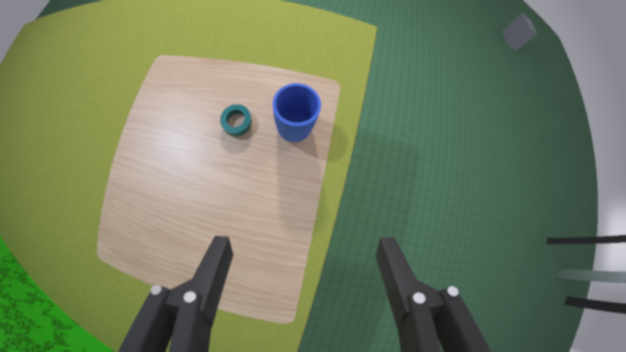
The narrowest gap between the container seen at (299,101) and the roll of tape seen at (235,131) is 4.1 centimeters.
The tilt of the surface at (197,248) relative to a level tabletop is 0°.
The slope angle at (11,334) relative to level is 90°.
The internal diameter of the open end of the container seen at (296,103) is 5.8 centimeters.
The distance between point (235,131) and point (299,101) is 11.4 centimeters.
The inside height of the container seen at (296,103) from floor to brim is 7.8 centimeters.
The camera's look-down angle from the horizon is 78°.
